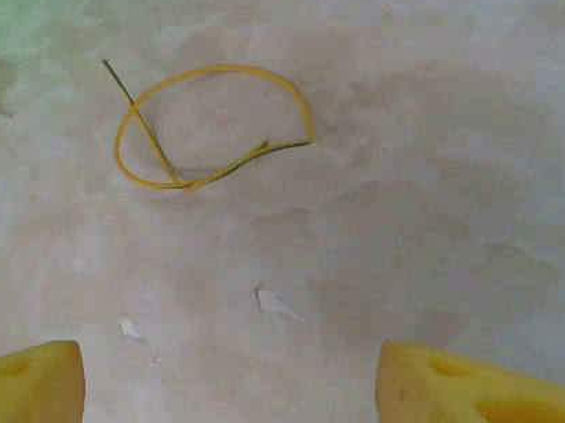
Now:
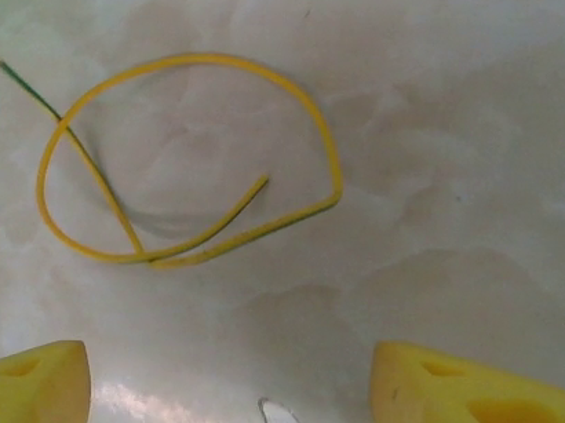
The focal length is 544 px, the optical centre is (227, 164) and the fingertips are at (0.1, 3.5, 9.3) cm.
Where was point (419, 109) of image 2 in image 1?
[363, 96]
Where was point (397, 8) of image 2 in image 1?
[350, 38]
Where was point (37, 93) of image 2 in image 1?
[121, 83]
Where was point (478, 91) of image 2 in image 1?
[398, 85]
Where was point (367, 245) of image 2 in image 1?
[328, 181]
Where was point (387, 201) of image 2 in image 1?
[341, 153]
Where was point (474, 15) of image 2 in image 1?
[396, 41]
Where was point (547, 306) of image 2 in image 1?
[438, 212]
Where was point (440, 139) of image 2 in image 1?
[374, 114]
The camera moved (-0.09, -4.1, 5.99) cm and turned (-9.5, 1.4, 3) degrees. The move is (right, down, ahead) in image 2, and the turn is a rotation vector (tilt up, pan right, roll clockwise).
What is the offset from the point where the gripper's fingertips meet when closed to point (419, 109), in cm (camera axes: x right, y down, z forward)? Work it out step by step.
Same point in image 1: (363, 96)
Lens distortion: small
Corrected for the turn = (363, 96) rotated by (9.5, -1.4, -3) degrees = (347, -5)
Disparity in y = -5 − 109 = -114 px
Pixels from centre = -5 − 164 = -169 px
Depth = (focal length × move down − pixels from centre × move ahead) ÷ disparity = (544 × (-4.1) − (-169) × 5.99) ÷ (-114) = (-2230.4 − (-1012.31)) ÷ (-114) = -1218.09 ÷ (-114) = 10.7 cm
Right of the camera = (x − centre x) × depth ÷ focal length = (419 − 227) × 10.7 ÷ 544 = 3.8 cm
Down from the camera = (y − centre y) × depth ÷ focal length = (109 − 164) × 10.7 ÷ 544 = -1.1 cm
From the fingertips = (right, down, depth) − fingertips = (3.8, -1.1, 10.7) − (0.1, 3.5, 9.3) = (3.7, -4.6, 1.4) cm
Between the fingers? no
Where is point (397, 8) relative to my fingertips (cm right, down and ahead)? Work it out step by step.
Same point in image 1: (350, 38)
Lens distortion: small
Corrected for the turn = (350, 38) rotated by (9.5, -1.4, -3) degrees = (333, -67)
Disparity in y = -67 − 8 = -75 px
Pixels from centre = -67 − 164 = -231 px
Depth = (focal length × move down − pixels from centre × move ahead) ÷ disparity = (544 × (-4.1) − (-231) × 5.99) ÷ (-75) = (-2230.4 − (-1383.69)) ÷ (-75) = -846.71 ÷ (-75) = 11.3 cm
Right of the camera = (x − centre x) × depth ÷ focal length = (397 − 227) × 11.3 ÷ 544 = 3.5 cm
Down from the camera = (y − centre y) × depth ÷ focal length = (8 − 164) × 11.3 ÷ 544 = -3.2 cm
From the fingertips = (right, down, depth) − fingertips = (3.5, -3.2, 11.3) − (0.1, 3.5, 9.3) = (3.4, -6.7, 2.0) cm
Between the fingers? no
